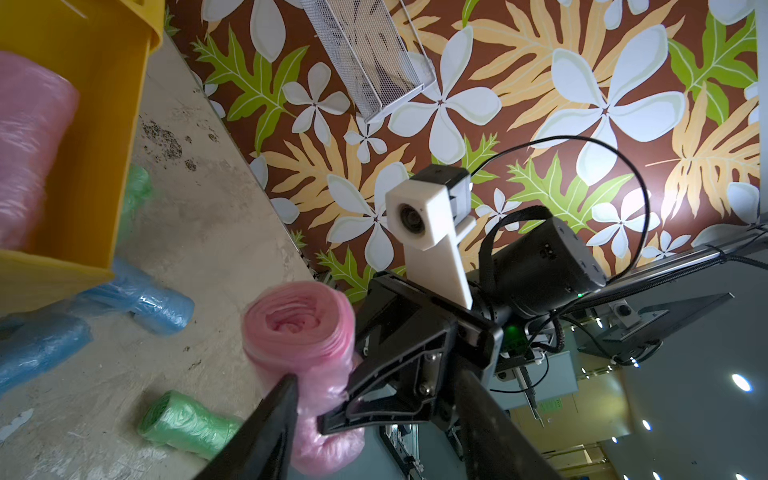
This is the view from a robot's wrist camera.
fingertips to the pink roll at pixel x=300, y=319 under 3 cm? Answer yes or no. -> No
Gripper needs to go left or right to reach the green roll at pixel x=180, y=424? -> Hmm, left.
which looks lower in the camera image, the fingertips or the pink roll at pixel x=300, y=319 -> The fingertips are lower in the camera image.
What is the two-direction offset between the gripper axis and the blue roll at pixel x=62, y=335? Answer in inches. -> It's 9.9 in left and 2.9 in down.
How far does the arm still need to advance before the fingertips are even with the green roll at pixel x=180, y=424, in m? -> About 0.098 m, forward only.
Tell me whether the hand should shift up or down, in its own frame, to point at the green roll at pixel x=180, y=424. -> Go down.
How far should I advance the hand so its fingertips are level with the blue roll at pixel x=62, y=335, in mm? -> 93 mm forward.
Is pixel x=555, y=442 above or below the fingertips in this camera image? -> Pixel x=555, y=442 appears below the fingertips in the camera image.
